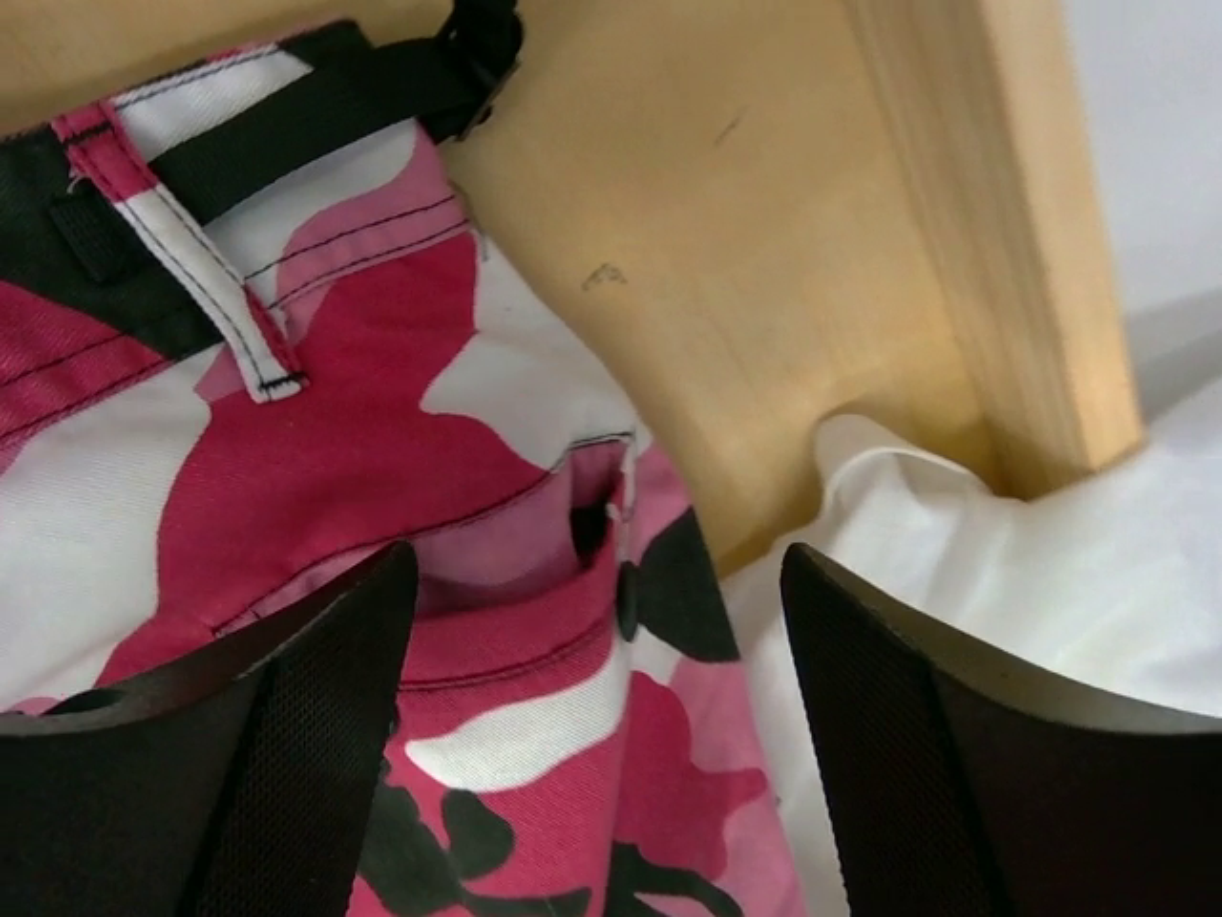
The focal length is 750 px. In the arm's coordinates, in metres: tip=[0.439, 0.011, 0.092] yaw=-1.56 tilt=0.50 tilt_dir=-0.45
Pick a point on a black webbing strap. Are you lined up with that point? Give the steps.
Black webbing strap: pixel (443, 81)
Spot straight below the gripper: (581, 522)
Offset right in the image ~ -0.021 m
Offset up in the image ~ 0.086 m
Image right, in the arm's axes = (cos(yaw), sin(yaw)) = (cos(-1.56), sin(-1.56)) = (0.011, -1.000)
Image up, in the arm's axes = (-sin(yaw), cos(yaw)) = (1.000, 0.011)
Move = offset right * image right + offset up * image up = -0.021 * (0.011, -1.000) + 0.086 * (1.000, 0.011) = (0.086, 0.022) m
Target = tip + move = (0.439, 0.011) + (0.086, 0.022) = (0.525, 0.033) m
Length of the move = sqrt(0.086**2 + 0.022**2) = 0.089 m
Lined up (within 0.02 m)? 0.089 >= 0.02, so no
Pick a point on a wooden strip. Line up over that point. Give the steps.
Wooden strip: pixel (974, 75)
Spot straight below the gripper: (581, 522)
Offset right in the image ~ 0.089 m
Offset up in the image ~ 0.088 m
Image right, in the arm's axes = (cos(yaw), sin(yaw)) = (cos(-1.56), sin(-1.56)) = (0.011, -1.000)
Image up, in the arm's axes = (-sin(yaw), cos(yaw)) = (1.000, 0.011)
Move = offset right * image right + offset up * image up = 0.089 * (0.011, -1.000) + 0.088 * (1.000, 0.011) = (0.089, -0.088) m
Target = tip + move = (0.439, 0.011) + (0.089, -0.088) = (0.528, -0.077) m
Length of the move = sqrt(0.089**2 + (-0.088)**2) = 0.125 m
Already lined up (within 0.02 m)? 0.125 >= 0.02, so no
